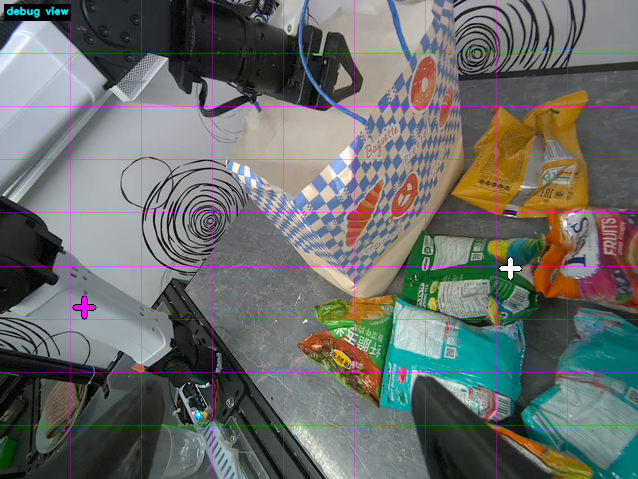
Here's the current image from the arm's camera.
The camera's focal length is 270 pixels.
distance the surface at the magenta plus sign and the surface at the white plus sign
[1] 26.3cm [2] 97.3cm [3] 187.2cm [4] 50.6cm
4
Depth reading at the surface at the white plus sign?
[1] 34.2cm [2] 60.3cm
1
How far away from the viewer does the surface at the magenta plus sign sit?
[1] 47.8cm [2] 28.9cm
2
